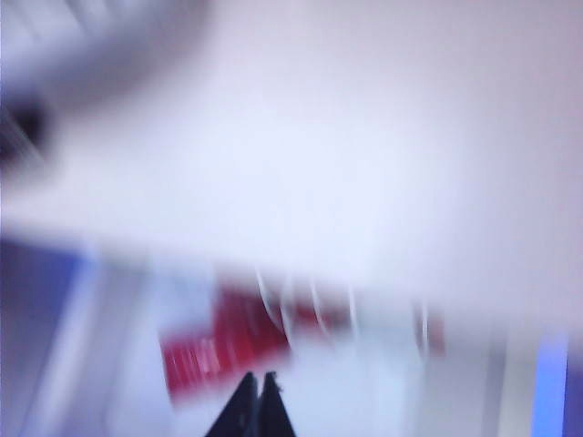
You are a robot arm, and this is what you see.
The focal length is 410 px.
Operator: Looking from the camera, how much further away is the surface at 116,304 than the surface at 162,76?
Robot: 119 millimeters
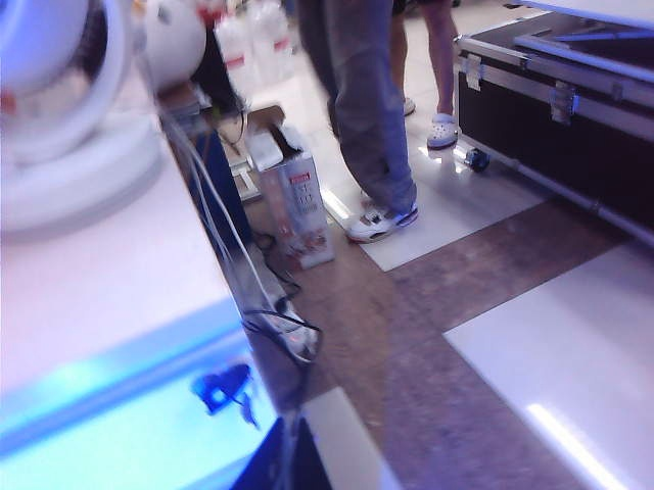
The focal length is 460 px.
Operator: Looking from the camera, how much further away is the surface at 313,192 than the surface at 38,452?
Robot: 1113 millimeters
